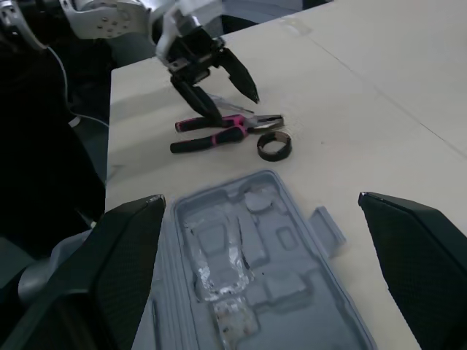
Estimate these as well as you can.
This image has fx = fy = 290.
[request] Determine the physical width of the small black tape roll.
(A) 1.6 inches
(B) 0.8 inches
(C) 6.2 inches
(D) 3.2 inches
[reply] A
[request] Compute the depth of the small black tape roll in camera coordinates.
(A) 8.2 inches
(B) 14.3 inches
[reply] B
